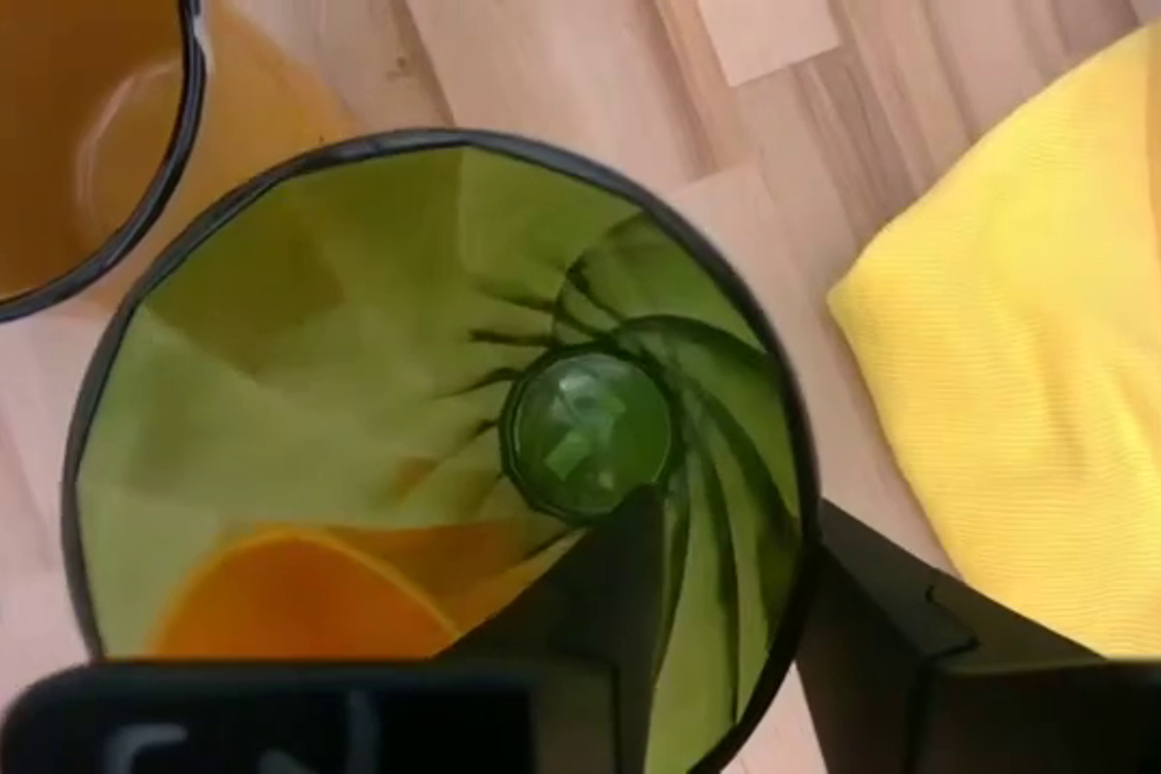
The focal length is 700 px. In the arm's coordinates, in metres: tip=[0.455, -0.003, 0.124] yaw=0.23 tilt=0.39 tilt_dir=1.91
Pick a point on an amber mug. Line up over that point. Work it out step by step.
Amber mug: at (149, 104)
Where the gripper would land: (712, 455)
Error right in the image ≈ -0.187 m
Error up in the image ≈ 0.116 m
Image right, in the arm's axes = (cos(yaw), sin(yaw)) = (cos(0.23), sin(0.23)) = (0.974, 0.228)
Image up, in the arm's axes = (-sin(yaw), cos(yaw)) = (-0.228, 0.974)
Move = error right × image right + error up × image up = -0.187 × (0.974, 0.228) + 0.116 × (-0.228, 0.974) = (-0.209, 0.070) m
Target = tip + move = (0.455, -0.003) + (-0.209, 0.070) = (0.246, 0.067) m
Distance to move = √((-0.209)² + 0.070²) = 0.220 m
Lined up before moving (within 0.02 m)? 0.220 ≥ 0.02, so no
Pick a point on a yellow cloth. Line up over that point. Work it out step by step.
Yellow cloth: at (1121, 409)
Where the gripper would land: (712, 455)
Error right in the image ≈ 0.115 m
Error up in the image ≈ 0.016 m
Image right, in the arm's axes = (cos(yaw), sin(yaw)) = (cos(0.23), sin(0.23)) = (0.974, 0.228)
Image up, in the arm's axes = (-sin(yaw), cos(yaw)) = (-0.228, 0.974)
Move = error right × image right + error up × image up = 0.115 × (0.974, 0.228) + 0.016 × (-0.228, 0.974) = (0.108, 0.042) m
Target = tip + move = (0.455, -0.003) + (0.108, 0.042) = (0.563, 0.039) m
Distance to move = √(0.108² + 0.042²) = 0.116 m
Lined up before moving (within 0.02 m)? 0.116 ≥ 0.02, so no
